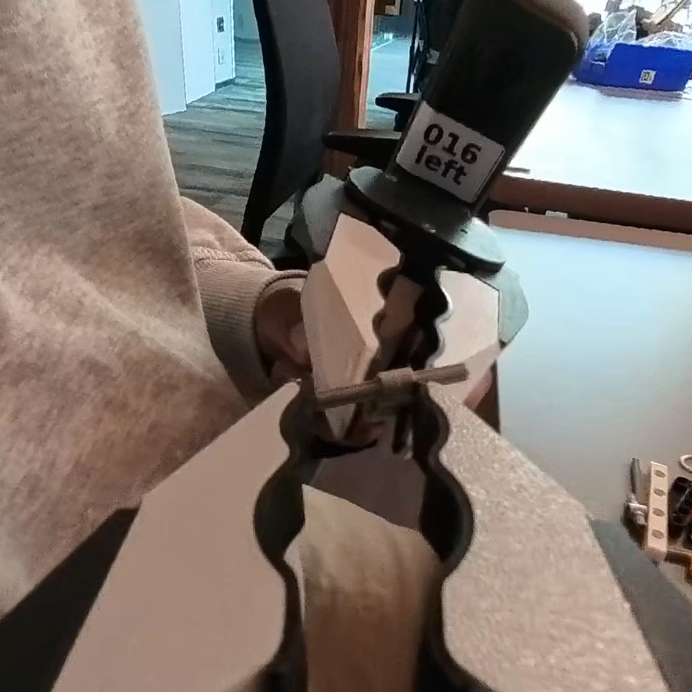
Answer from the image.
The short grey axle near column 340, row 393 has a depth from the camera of 147 millimetres.
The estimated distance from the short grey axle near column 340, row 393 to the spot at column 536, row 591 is 78 millimetres.
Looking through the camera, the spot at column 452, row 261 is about 247 millimetres away.
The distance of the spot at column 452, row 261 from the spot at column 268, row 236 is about 1414 millimetres.
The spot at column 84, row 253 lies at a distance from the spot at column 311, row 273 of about 65 millimetres.
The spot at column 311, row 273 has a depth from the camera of 199 millimetres.
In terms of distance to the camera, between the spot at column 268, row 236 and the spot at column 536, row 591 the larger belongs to the spot at column 268, row 236.
